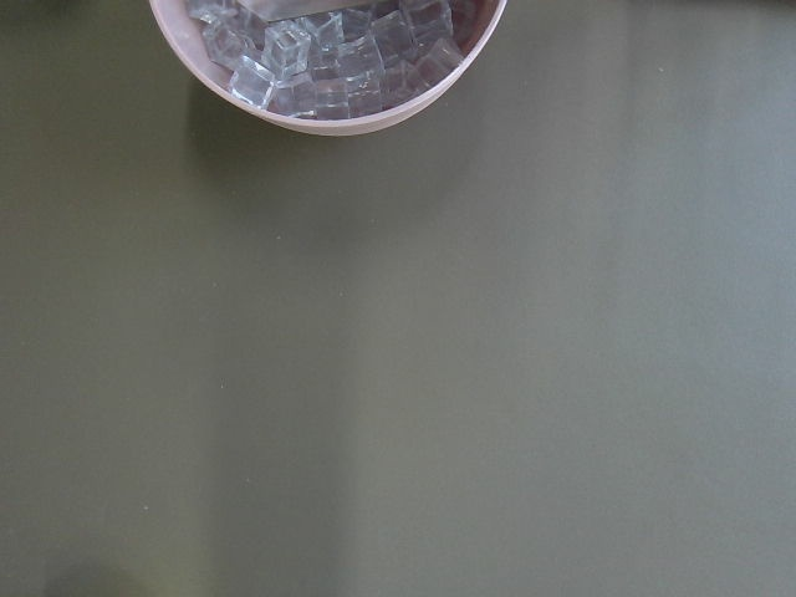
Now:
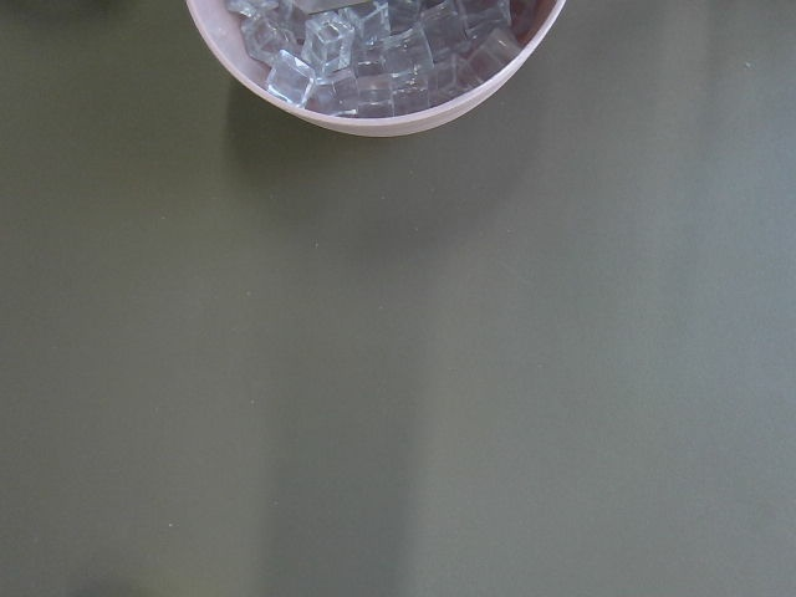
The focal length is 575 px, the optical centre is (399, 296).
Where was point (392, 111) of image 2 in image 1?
[347, 112]
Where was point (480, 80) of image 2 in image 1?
[428, 85]
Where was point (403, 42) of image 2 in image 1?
[356, 50]
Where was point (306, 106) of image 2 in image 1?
[267, 107]
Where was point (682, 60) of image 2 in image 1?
[604, 65]
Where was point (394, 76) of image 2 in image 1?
[349, 80]
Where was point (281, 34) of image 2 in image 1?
[241, 39]
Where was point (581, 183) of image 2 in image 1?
[519, 176]
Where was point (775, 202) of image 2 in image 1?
[686, 191]
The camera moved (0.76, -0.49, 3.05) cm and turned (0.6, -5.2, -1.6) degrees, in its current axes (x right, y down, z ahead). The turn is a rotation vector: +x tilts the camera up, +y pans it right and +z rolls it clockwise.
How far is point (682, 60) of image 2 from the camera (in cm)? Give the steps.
Same point in image 1: (604, 65)
Lens distortion: small
With the camera's turn undone = (604, 65) rotated by (-0.6, 5.2, 1.6) degrees = (671, 70)
Disparity in x = 671 - 682 = -11 px
Pixels from centre = 671 - 399 = 272 px
Depth = (focal length × move right - pixels from centre × move ahead) / disparity = (575 × 0.76 - 272 × 3.05) / (-11) = (437 - 829.6) / (-11) = -392.6 / (-11) = 35.7 cm
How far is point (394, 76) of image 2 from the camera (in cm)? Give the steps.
Same point in image 1: (349, 80)
Lens distortion: small
With the camera's turn undone = (349, 80) rotated by (-0.6, 5.2, 1.6) degrees = (407, 87)
Disparity in x = 407 - 394 = 13 px
Pixels from centre = 407 - 399 = 8 px
Depth = (focal length × move right - pixels from centre × move ahead) / disparity = (575 × 0.76 - 8 × 3.05) / 13 = (437 - 24.4) / 13 = 412.6 / 13 = 31.7 cm
